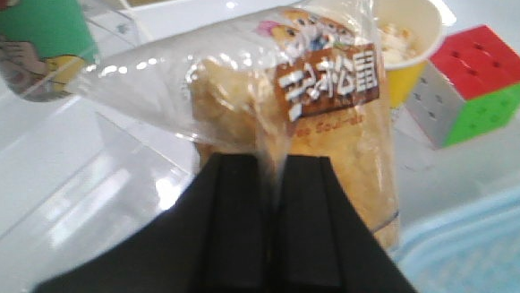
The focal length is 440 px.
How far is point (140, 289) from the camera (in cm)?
6.4
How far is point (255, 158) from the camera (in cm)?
11.3
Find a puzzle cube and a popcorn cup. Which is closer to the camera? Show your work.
Puzzle cube: pixel (476, 81), depth ≈ 44.4 cm
Popcorn cup: pixel (402, 7), depth ≈ 40.4 cm
Compare the depths: 40.4 < 44.4
Closer: popcorn cup
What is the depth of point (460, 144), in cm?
50.1
